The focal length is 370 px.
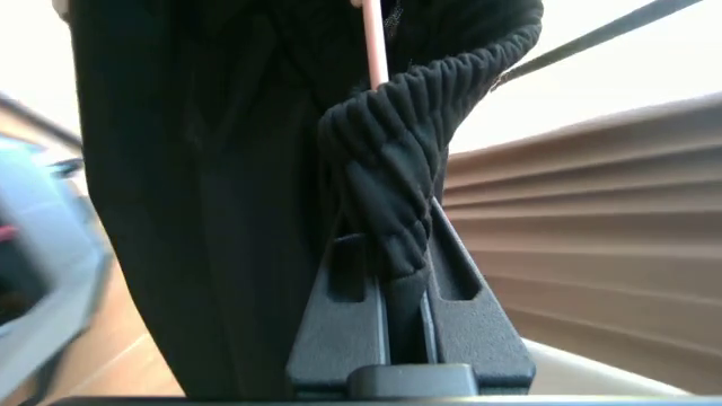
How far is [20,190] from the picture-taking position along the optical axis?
69.4 centimetres

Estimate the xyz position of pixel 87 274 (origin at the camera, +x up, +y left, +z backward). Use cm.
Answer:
(-13.8, 51.8, -68.7)

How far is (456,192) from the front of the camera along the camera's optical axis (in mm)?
1168

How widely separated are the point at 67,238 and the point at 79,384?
1.308 feet

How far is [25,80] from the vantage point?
892mm

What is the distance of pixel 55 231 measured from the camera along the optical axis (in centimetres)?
70.0

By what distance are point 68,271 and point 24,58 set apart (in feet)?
1.969

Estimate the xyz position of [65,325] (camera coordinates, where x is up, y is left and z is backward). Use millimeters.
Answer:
(-227, 539, -661)

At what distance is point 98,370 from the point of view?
0.878 metres

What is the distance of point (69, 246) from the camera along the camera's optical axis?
70.0 cm

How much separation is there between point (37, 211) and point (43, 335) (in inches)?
9.29

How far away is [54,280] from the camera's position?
665 mm

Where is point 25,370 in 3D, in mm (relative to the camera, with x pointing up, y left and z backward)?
(-293, 580, -625)

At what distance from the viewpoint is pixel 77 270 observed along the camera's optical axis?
2.246ft

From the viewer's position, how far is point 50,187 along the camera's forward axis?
2.367ft
